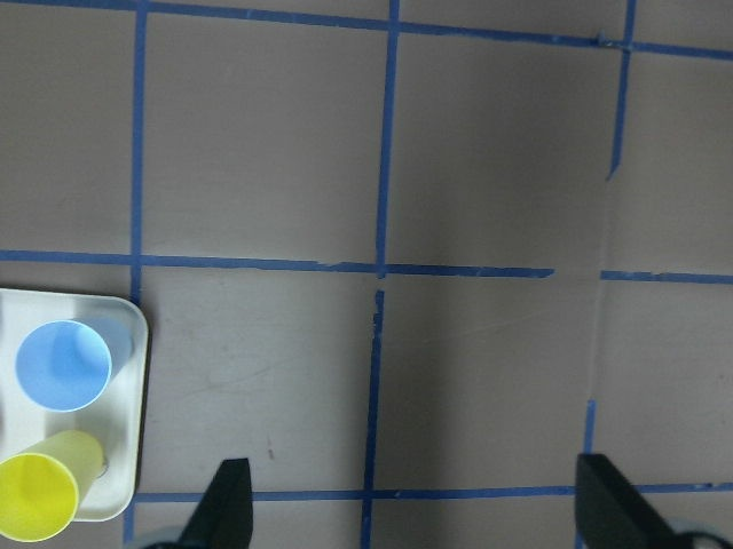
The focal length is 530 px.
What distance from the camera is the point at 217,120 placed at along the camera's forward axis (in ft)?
1.674

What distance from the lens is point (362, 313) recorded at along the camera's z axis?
543mm

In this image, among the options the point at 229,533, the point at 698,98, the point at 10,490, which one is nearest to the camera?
the point at 229,533

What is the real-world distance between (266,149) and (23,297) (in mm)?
270

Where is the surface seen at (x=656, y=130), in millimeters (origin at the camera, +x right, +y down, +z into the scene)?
(303, -154, 560)

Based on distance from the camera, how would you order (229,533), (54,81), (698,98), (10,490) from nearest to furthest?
(229,533) < (10,490) < (54,81) < (698,98)

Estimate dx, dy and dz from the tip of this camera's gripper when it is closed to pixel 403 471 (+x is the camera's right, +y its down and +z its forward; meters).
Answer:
(0.023, 0.149, 0.402)

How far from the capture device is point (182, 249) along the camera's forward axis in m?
0.517

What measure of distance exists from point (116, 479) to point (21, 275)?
220mm

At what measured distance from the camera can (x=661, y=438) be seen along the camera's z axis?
23.34 inches

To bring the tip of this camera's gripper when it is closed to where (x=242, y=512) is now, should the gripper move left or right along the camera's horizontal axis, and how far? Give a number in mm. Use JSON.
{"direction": "left", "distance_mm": 45}

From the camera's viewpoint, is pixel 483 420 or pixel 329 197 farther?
pixel 483 420

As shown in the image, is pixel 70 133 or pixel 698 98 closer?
pixel 70 133

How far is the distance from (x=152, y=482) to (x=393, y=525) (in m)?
0.252

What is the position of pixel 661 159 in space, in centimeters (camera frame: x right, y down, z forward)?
(31.0, -12.5, 56.3)

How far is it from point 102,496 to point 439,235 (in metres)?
0.427

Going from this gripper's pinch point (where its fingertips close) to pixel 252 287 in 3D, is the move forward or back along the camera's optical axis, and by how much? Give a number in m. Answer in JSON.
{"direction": "forward", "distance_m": 0.368}

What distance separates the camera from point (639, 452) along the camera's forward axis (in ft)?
1.940

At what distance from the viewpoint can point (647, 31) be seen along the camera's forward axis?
548 millimetres

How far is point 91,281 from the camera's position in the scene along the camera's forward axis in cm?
51.0

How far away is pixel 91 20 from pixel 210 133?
5.77 inches

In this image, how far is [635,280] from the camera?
572 millimetres

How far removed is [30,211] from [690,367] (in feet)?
2.299

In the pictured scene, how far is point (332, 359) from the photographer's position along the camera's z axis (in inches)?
21.39

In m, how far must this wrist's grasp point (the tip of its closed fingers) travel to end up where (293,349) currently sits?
0.388

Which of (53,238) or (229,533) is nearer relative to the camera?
(229,533)

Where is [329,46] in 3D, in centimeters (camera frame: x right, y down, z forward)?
(-3.9, -22.4, 51.5)
